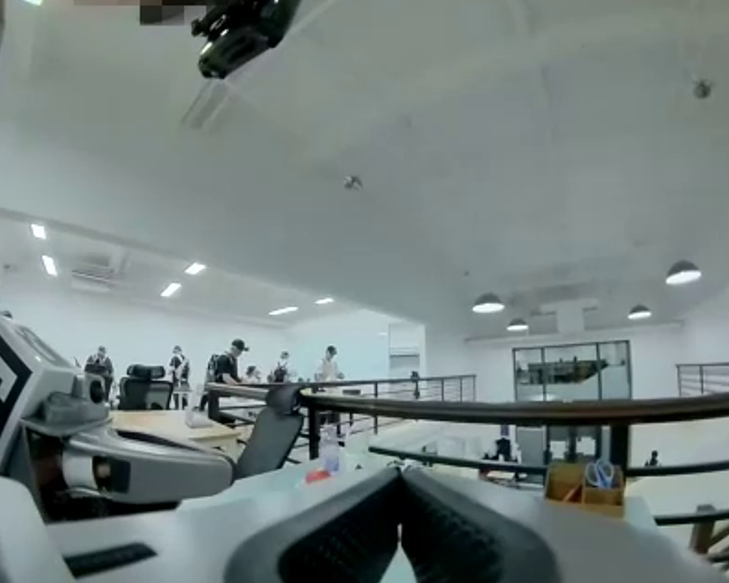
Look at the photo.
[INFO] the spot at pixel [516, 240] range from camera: 4326 mm
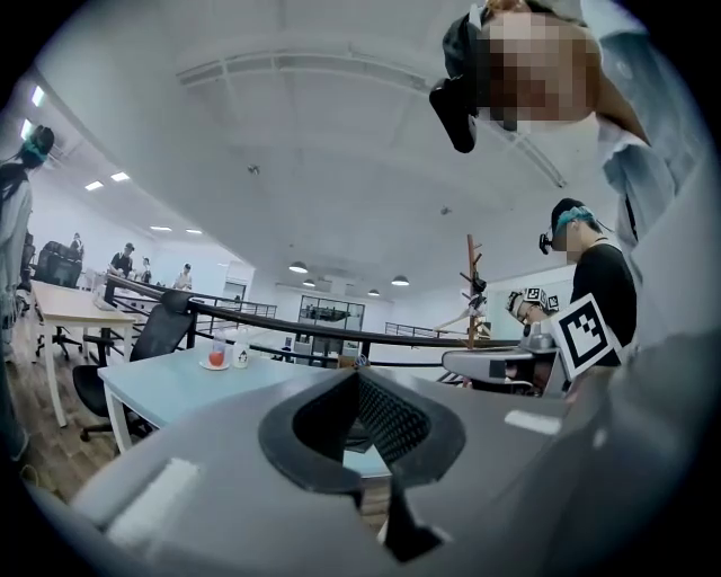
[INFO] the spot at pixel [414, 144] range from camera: 2017 mm
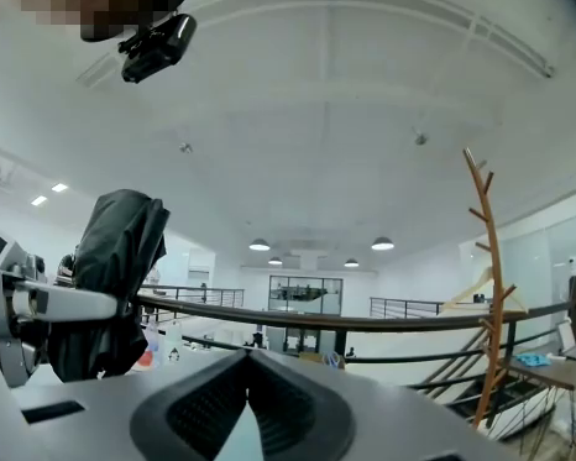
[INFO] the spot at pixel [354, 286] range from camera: 6975 mm
